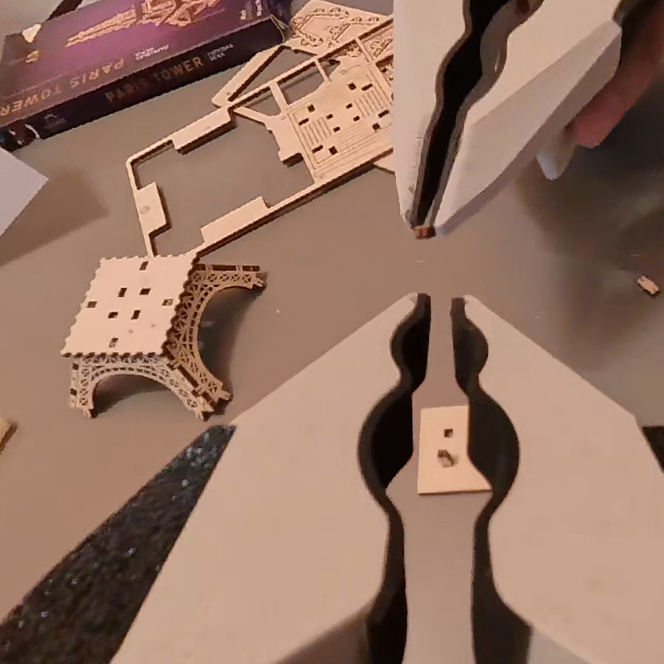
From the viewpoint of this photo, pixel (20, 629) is 7.3 cm away.
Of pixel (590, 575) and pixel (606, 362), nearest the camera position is pixel (590, 575).
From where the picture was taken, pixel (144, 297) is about 28.2 cm away.
